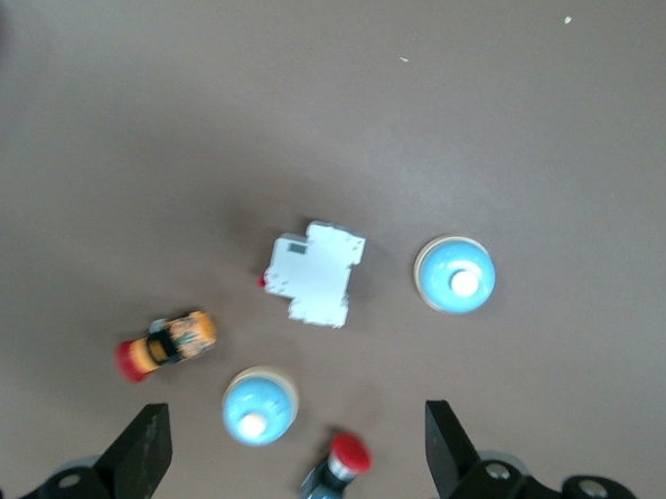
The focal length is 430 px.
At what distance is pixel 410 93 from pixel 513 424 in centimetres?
30.4

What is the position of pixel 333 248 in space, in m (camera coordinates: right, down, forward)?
(0.000, 0.000, 0.334)

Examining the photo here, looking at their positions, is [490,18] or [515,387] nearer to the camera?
[490,18]

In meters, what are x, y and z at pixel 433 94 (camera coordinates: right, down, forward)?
(0.080, -0.124, 0.347)

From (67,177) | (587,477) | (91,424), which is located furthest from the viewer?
(91,424)

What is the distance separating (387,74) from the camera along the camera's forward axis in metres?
0.346

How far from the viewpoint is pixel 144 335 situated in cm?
38.5

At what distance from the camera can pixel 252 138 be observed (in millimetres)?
356

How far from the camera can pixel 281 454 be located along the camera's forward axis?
1.318 ft

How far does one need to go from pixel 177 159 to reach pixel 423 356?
271mm

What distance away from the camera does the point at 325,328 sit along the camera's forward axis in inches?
15.00

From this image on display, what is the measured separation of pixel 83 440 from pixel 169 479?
0.090 meters

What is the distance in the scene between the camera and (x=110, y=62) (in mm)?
348

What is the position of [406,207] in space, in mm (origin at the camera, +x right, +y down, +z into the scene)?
(61, -35, 362)

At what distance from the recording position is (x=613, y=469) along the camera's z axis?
0.395 metres

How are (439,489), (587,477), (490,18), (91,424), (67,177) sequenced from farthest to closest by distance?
(91,424)
(67,177)
(490,18)
(439,489)
(587,477)

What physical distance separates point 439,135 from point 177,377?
0.312 m

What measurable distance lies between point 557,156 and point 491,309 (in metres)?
0.137

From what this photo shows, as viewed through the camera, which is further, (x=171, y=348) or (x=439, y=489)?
(x=171, y=348)

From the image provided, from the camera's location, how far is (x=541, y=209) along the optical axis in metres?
0.360

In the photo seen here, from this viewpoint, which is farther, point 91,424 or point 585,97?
point 91,424

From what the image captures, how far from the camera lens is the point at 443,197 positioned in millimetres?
360

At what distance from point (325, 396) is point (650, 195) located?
0.323m
